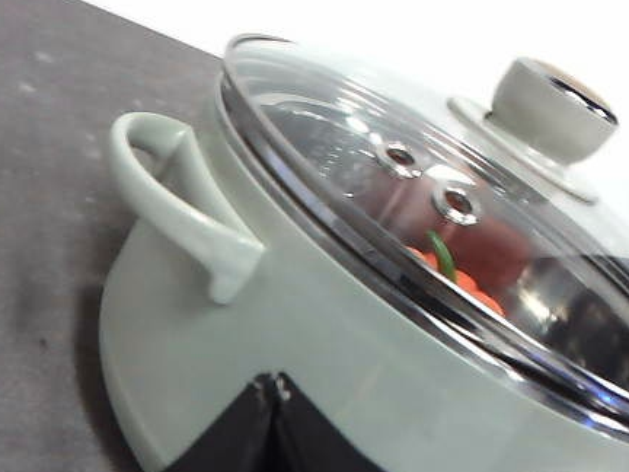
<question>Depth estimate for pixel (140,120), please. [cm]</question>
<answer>About 21.7 cm from the camera.</answer>
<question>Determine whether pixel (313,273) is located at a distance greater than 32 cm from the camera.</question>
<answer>No</answer>
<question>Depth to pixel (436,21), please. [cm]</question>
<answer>90.4 cm.</answer>
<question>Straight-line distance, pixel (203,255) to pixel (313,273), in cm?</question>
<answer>I get 3.2 cm.</answer>
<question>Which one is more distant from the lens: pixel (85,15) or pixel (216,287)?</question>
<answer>Pixel (85,15) is more distant.</answer>
